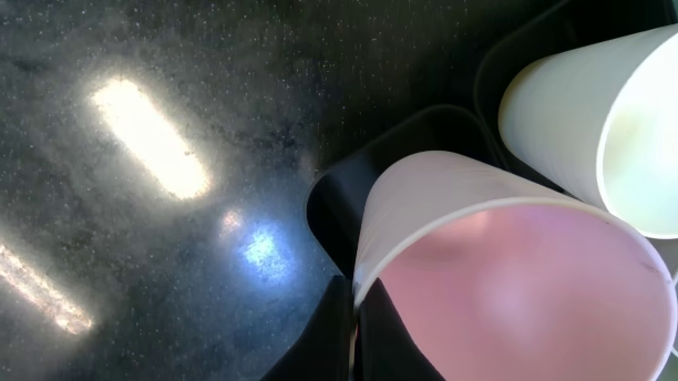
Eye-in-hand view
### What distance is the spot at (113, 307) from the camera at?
Close to 19.8 cm.

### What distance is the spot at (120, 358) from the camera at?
Close to 20.6 cm.

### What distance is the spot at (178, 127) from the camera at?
Close to 17.9 cm.

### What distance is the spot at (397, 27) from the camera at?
Close to 18.3 cm.

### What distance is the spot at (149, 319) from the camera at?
Close to 20.3 cm.

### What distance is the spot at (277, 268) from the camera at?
Close to 20.8 cm.

